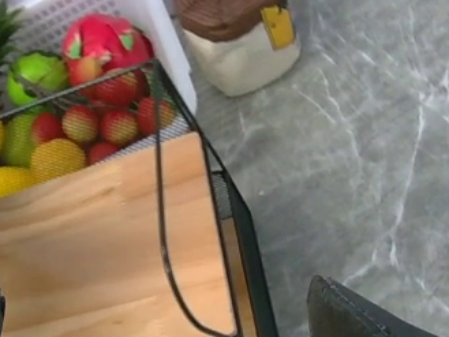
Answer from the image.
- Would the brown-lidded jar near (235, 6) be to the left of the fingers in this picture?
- No
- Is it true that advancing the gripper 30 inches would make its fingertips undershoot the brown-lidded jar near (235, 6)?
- No
